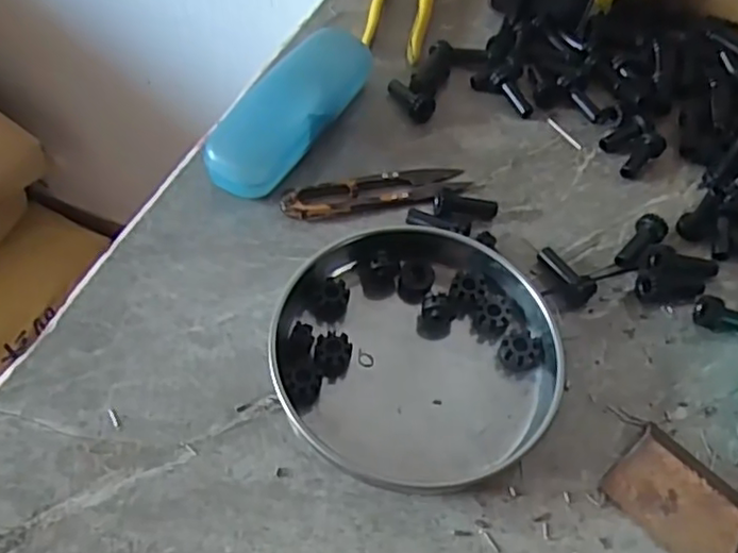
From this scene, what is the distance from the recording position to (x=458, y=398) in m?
0.343

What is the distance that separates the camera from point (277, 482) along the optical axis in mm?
309

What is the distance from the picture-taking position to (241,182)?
1.288ft

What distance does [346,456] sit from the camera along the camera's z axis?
31.8cm

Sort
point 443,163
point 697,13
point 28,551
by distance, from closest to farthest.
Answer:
1. point 28,551
2. point 443,163
3. point 697,13

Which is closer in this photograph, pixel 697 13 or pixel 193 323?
pixel 193 323

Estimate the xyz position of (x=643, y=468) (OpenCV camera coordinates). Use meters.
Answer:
(0.126, 0.088, 0.309)

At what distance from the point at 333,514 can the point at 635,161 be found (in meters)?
0.307

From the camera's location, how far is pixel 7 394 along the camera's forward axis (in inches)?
12.88

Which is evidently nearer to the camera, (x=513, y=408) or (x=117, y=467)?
(x=117, y=467)

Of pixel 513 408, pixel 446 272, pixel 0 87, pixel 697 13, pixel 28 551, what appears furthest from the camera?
pixel 0 87

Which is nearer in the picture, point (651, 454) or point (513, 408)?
point (651, 454)

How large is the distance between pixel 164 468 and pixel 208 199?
16.5 cm

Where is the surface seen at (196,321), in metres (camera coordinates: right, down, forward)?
(-0.091, 0.024, 0.357)

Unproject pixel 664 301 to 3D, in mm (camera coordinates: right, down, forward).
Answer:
(171, 14, 390)

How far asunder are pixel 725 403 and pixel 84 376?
32.9 cm

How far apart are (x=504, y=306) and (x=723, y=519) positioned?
0.458 ft

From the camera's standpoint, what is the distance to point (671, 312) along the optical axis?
38.7cm

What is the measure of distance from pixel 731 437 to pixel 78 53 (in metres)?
1.055

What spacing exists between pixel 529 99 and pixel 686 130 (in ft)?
0.367

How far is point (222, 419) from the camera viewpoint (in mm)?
326

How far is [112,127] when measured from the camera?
112.6 cm

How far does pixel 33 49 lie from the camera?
3.403ft
